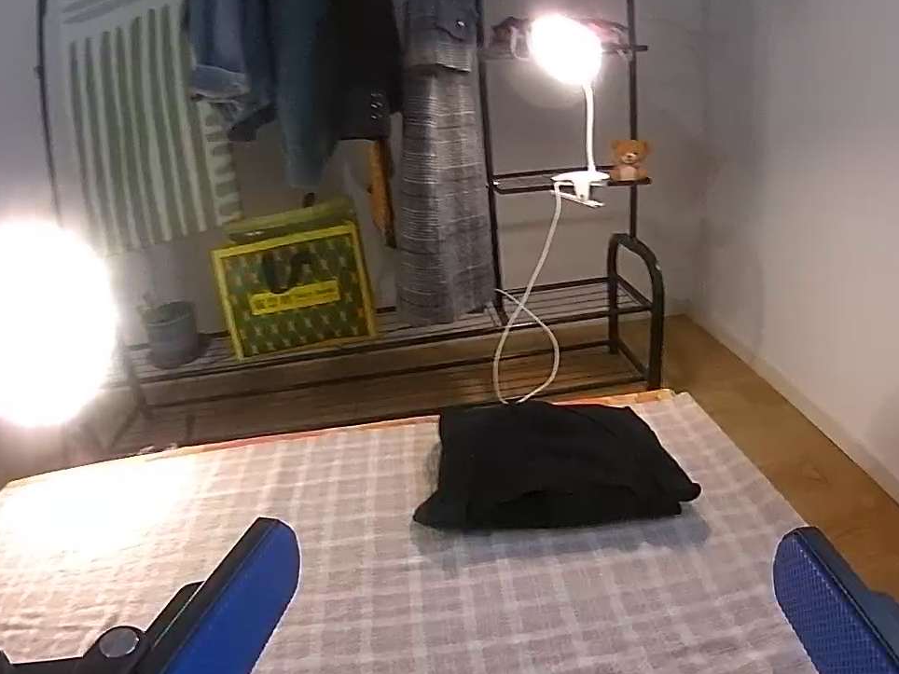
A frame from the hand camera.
to bring the black garment at (530, 462) to the small lamp at (566, 49), closer to camera or farther from camera? Return JSON.
Answer:
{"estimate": "farther"}
If the robot picked up the small lamp at (566, 49), which way would it have to carry it in the image to reach the black garment at (530, 462), down or up? Return JSON.
Answer:
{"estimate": "down"}
